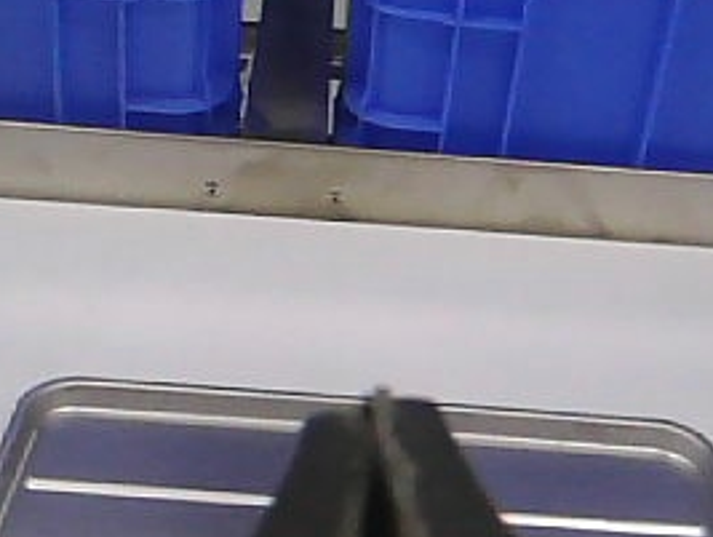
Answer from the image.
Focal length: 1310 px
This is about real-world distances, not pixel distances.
### How far is the spot at [276, 108] from the spot at [311, 383]?
Estimated: 17.4 centimeters.

### From this vantage point, how far off is the spot at [92, 319]?
Its depth is about 51.3 centimeters.

### I'd like to know which is nearer the camera: the spot at [471, 273] or the spot at [311, 383].
The spot at [311, 383] sits closer.

### Is the spot at [556, 490] more distant from the camera than 20 centimeters?
yes

### Which is closest to the camera between the spot at [276, 108] and the spot at [134, 300]?
The spot at [134, 300] is in front.

